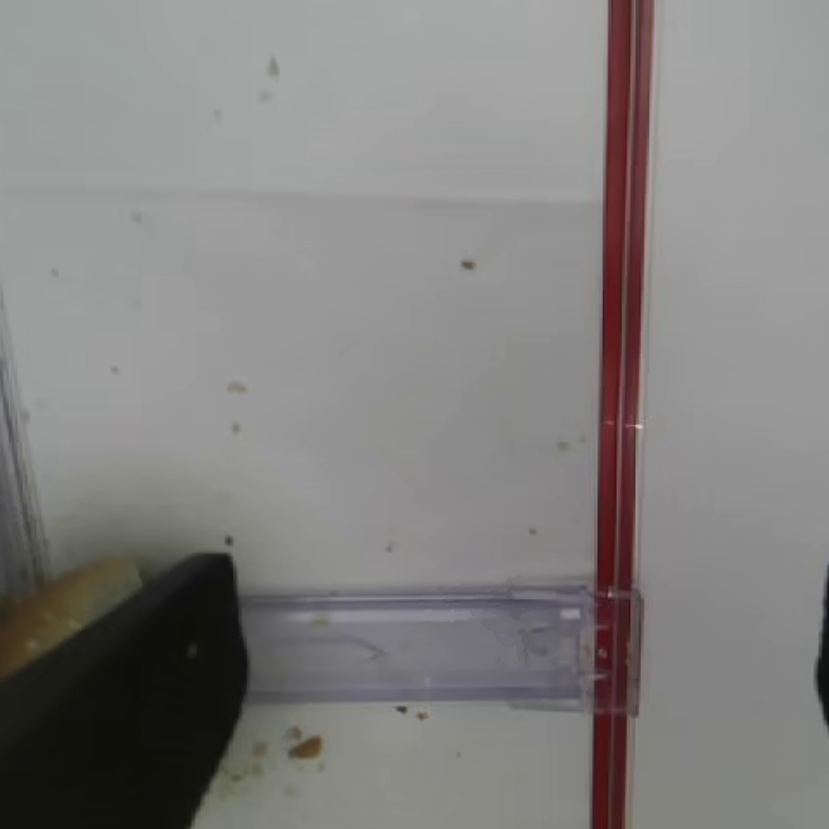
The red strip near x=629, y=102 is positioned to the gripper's right.
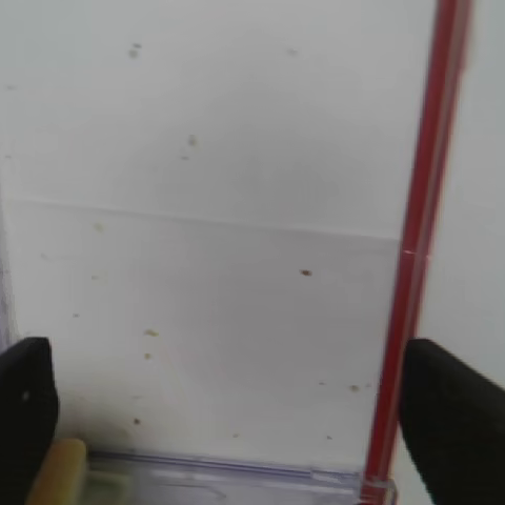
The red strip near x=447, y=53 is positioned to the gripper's right.
